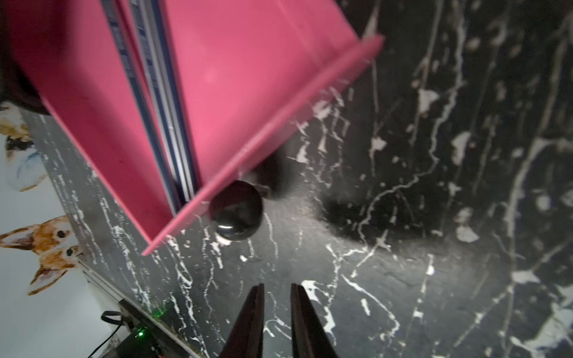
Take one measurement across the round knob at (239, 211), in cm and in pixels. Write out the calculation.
Actual span ≈ 2.8 cm
Edge pixels: (215, 230), (260, 195)
Span in the image = √((260 − 215)² + (230 − 195)²) = 57 px
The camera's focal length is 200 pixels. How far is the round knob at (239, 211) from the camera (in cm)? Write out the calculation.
Depth = focal length × actual span ÷ span in the image = 200 × 2.8 ÷ 57 = 9.8 cm
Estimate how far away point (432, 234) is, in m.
0.09
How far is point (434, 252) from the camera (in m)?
0.09
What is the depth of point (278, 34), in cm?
8.6
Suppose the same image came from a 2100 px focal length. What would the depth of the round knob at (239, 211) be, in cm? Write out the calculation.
Depth = focal length × actual span ÷ span in the image = 2100 × 2.8 ÷ 57 = 103.2 cm
